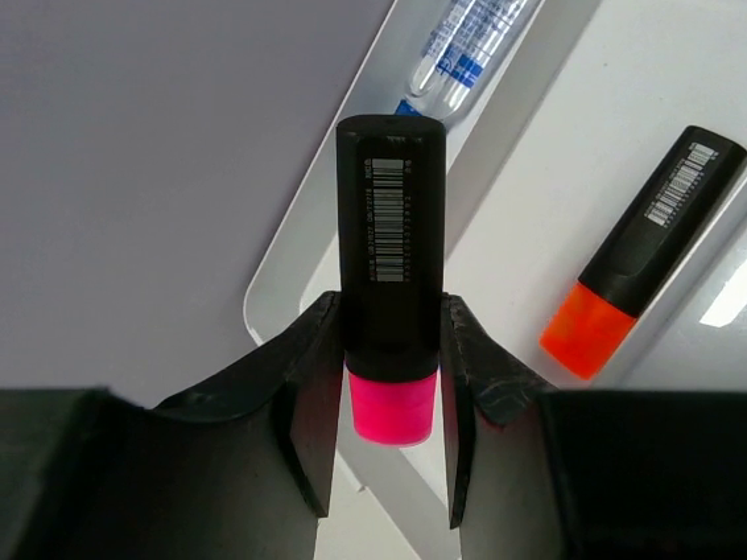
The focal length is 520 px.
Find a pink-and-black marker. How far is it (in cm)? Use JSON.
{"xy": [391, 156], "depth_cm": 11.0}
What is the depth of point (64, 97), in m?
0.190
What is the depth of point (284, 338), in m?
0.105
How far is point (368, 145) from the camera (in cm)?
10.9
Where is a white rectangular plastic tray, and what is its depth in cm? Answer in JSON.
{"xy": [667, 28], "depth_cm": 21.0}
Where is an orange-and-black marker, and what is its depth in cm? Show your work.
Location: (657, 226)
Opposite edges: (562, 363), (722, 136)
Size in pixels = sqrt((722 - 562)**2 + (363 - 136)**2) = 278 px
Physical size ~ 10.3 cm
Distance = focal length * physical size / size in pixels = 520 * 10.3 / 278 = 19.3 cm
